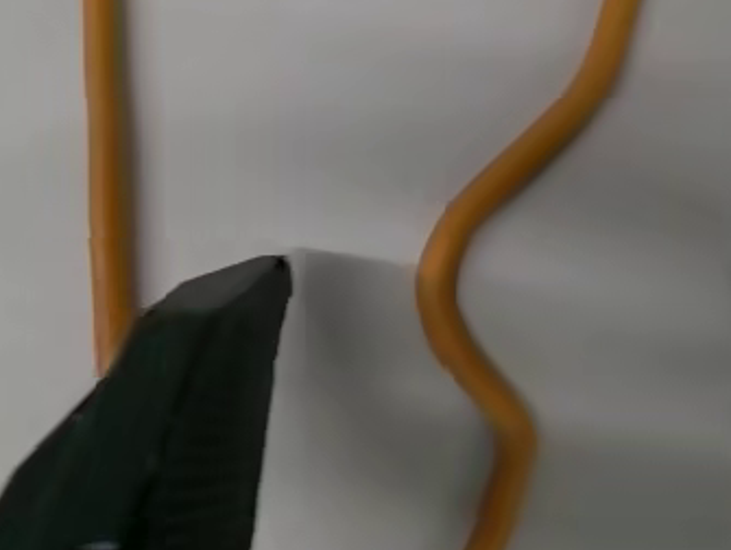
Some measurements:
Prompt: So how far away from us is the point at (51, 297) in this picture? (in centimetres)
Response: ~11.5 cm

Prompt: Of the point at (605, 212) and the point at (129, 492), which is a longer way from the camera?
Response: The point at (605, 212)

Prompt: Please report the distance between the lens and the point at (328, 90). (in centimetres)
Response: ~11.0 cm

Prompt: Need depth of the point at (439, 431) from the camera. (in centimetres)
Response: ~10.4 cm

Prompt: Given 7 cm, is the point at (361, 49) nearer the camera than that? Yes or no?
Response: No

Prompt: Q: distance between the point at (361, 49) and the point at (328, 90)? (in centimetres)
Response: ~0.7 cm

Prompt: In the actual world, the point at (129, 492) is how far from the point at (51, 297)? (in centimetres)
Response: ~5.7 cm

